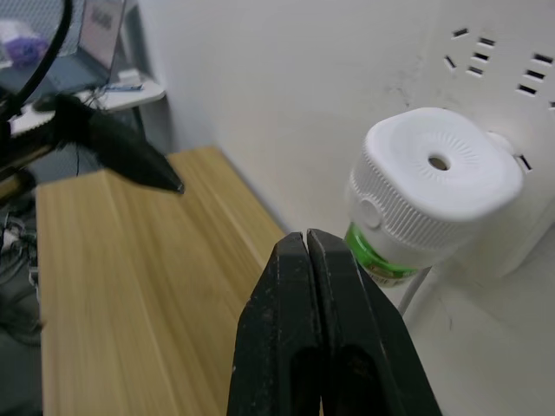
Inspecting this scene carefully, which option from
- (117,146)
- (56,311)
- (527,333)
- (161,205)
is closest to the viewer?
(117,146)

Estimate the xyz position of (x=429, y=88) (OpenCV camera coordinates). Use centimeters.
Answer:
(7.7, -6.0, 17.1)

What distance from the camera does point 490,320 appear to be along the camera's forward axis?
0.213m

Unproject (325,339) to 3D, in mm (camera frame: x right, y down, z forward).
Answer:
(9, 24, 61)

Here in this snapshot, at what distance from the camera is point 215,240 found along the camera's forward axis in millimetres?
439

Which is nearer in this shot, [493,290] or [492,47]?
[492,47]

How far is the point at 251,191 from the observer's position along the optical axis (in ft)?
1.724

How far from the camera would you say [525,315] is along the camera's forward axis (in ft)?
0.628

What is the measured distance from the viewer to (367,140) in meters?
0.133

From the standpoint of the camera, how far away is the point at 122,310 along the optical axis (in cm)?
36.0

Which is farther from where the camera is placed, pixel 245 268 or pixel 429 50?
pixel 245 268

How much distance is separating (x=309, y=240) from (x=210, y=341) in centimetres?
28.5

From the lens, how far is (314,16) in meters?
0.259

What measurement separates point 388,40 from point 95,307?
0.373 meters

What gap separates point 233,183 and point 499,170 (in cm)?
43.1

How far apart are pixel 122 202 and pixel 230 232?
17.2cm

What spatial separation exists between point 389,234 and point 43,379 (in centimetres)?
34.0

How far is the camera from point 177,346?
1.073 feet

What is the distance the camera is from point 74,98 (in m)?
0.174

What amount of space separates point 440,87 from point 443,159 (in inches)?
2.07

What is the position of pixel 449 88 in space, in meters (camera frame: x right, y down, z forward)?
(0.083, -0.057, 0.162)

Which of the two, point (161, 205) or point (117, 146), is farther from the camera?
point (161, 205)

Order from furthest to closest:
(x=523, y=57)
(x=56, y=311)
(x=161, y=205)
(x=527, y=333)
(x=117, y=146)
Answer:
(x=161, y=205), (x=56, y=311), (x=527, y=333), (x=117, y=146), (x=523, y=57)
